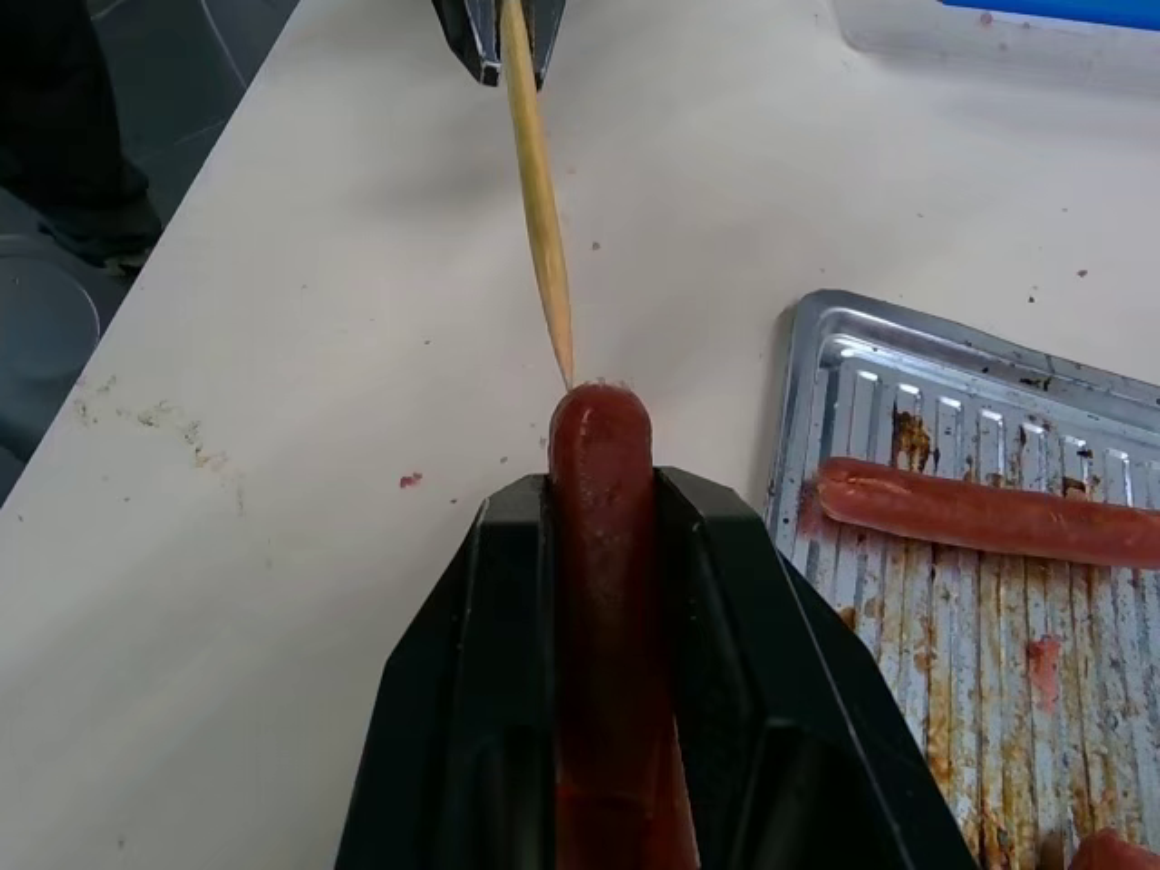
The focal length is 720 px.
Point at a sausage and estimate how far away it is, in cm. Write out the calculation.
Pixel: (860, 493)
Edge pixels: (983, 550), (994, 488)
Apparent size = √((994 - 983)² + (550 - 488)²) = 63 px
Real size ≈ 1.6 cm
Depth = focal length · real size / apparent size = 720 · 1.6 / 63 = 18.3 cm
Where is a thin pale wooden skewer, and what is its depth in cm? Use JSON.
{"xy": [521, 107], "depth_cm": 12.7}
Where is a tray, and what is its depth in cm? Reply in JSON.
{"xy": [1017, 662], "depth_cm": 17.0}
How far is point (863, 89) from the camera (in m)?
0.269
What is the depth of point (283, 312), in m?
0.195
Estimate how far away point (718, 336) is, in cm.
20.7
